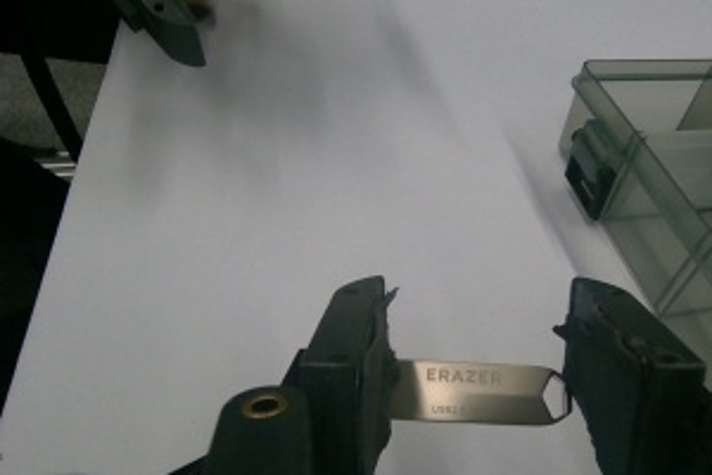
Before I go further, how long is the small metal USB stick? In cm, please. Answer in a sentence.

The longest visible dimension of the small metal USB stick is 2.5 cm.

